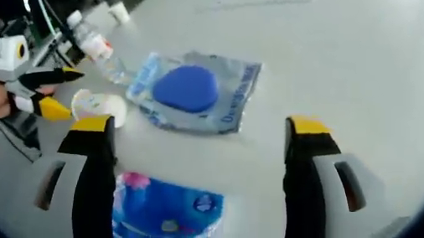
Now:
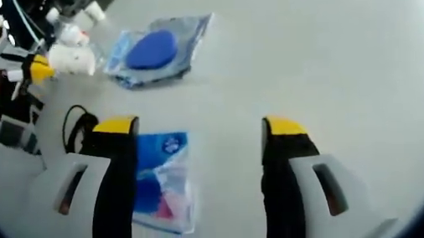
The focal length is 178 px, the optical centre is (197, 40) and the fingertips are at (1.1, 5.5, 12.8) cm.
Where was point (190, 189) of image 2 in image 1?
out of view
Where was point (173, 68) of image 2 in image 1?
[215, 122]
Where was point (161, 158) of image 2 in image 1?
[189, 214]
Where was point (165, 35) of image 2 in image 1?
[203, 74]
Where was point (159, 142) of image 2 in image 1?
[189, 198]
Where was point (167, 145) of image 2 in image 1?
[199, 204]
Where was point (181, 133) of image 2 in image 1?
[217, 195]
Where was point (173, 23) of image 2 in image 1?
[214, 61]
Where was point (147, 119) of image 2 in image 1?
[177, 169]
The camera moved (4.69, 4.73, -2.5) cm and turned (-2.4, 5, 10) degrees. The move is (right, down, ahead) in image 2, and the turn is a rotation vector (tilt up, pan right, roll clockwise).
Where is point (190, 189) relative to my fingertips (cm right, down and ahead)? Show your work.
In image 1: out of view, so can't triangulate
Estimated depth ≈ 11.5 cm
Right of the camera ≈ -0.6 cm
Down from the camera ≈ 13.0 cm
Offset = (right, down, depth) − fingertips = (-0.6, 13.0, 11.5) − (1.1, 5.5, 12.8) = (-1.7, 7.5, -1.3) cm
Between the fingers? no
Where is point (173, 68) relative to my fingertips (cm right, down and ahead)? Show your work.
In image 1: (215, 122)
Lens distortion: too large to triangulate
Estimated depth ≈ 21.7 cm
Right of the camera = (x − centre x) × depth / focal length = (173 − 197) × 21.7 / 178 = -2.9 cm
Down from the camera = (y − centre y) × depth / focal length = (68 − 40) × 21.7 / 178 = 3.4 cm
Offset = (right, down, depth) − fingertips = (-2.9, 3.4, 21.7) − (1.1, 5.5, 12.8) = (-4.0, -2.1, 8.9) cm
Between the fingers? no
